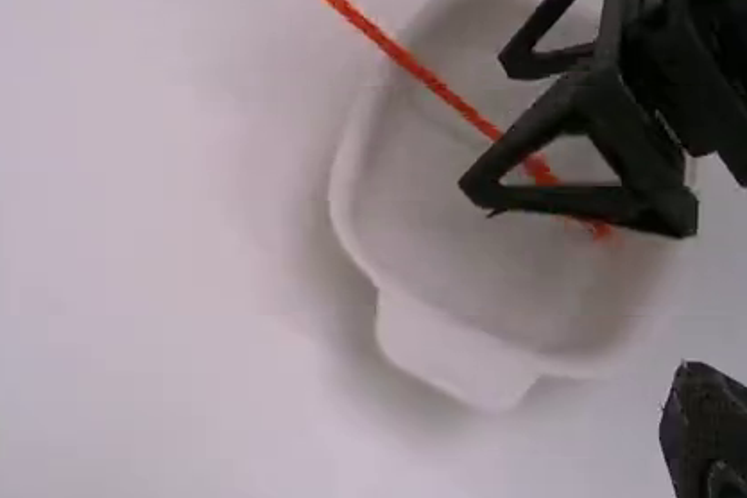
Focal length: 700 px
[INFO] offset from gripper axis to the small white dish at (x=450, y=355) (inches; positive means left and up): [-1.8, -4.1]
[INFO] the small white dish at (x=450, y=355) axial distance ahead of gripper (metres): 0.123
